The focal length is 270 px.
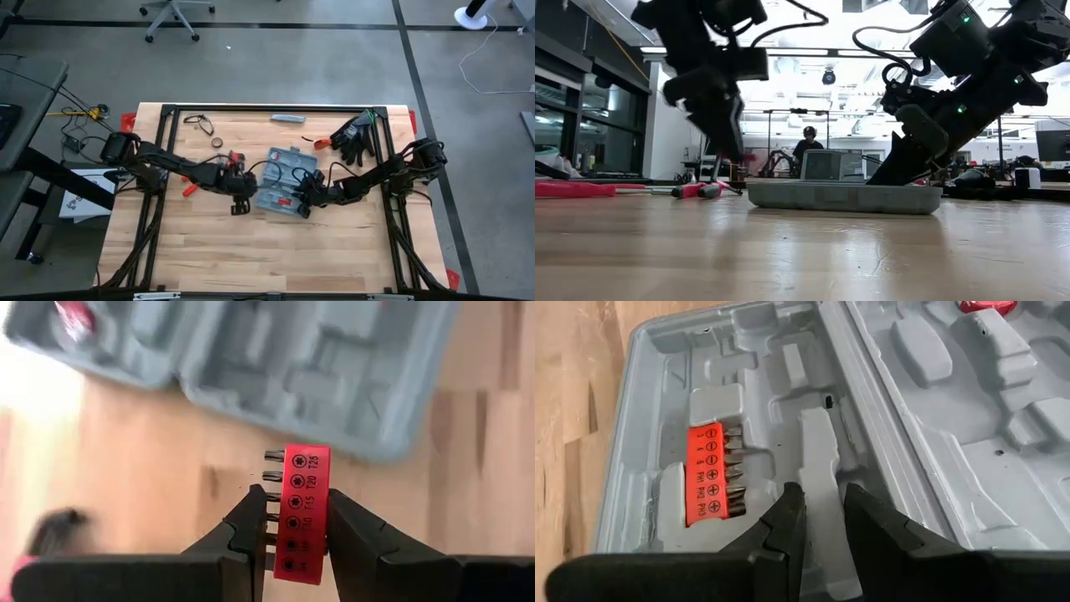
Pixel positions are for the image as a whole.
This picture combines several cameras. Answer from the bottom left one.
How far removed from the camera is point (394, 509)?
0.153 metres

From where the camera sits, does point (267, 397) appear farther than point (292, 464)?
Yes

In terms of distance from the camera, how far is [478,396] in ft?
0.496

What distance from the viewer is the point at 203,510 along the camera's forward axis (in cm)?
17.0

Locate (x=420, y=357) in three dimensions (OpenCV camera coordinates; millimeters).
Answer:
(84, -54, 151)

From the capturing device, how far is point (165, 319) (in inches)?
7.22

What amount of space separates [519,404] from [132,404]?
235mm

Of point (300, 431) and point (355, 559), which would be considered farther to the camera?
point (300, 431)

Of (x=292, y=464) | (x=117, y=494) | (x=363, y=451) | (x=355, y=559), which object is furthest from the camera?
(x=117, y=494)

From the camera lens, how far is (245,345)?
6.54 inches

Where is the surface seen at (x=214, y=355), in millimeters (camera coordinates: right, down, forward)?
(-34, -62, 169)

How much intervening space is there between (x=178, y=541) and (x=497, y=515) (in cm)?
18.4

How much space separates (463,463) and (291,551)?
0.390 ft

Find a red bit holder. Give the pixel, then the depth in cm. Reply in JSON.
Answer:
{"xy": [301, 510], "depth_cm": 9.4}

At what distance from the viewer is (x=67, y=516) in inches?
7.21

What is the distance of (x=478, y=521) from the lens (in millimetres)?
146

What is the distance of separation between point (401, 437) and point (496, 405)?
63 mm

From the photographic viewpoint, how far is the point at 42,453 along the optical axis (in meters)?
0.193
